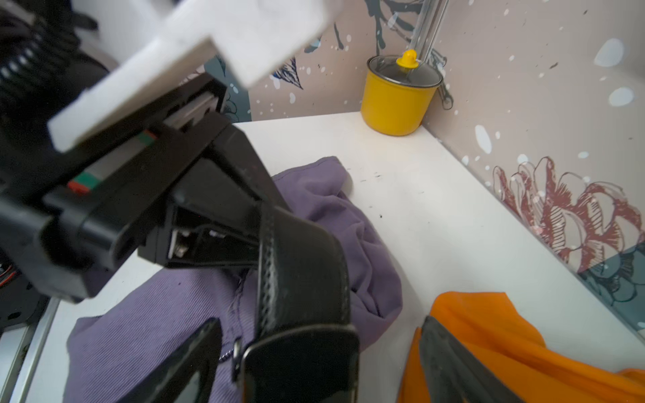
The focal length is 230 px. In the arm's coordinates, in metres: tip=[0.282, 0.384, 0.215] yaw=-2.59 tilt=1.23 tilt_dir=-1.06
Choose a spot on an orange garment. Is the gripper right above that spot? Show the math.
Orange garment: at (482, 319)
Where the gripper would land: (322, 328)
Error right in the image ≈ 0.224 m
Error up in the image ≈ 0.066 m
Image right, in the arm's axes = (cos(yaw), sin(yaw)) = (cos(-2.59), sin(-2.59)) = (-0.852, -0.524)
Image up, in the arm's axes = (-sin(yaw), cos(yaw)) = (0.524, -0.852)
Move = error right × image right + error up × image up = 0.224 × (-0.852, -0.524) + 0.066 × (0.524, -0.852) = (-0.156, -0.174) m
New position = tip + move = (0.282, 0.384) + (-0.156, -0.174) = (0.126, 0.210) m
Distance to move = √((-0.156)² + (-0.174)²) = 0.234 m
Lined up (within 0.02 m)? 0.234 ≥ 0.02, so no
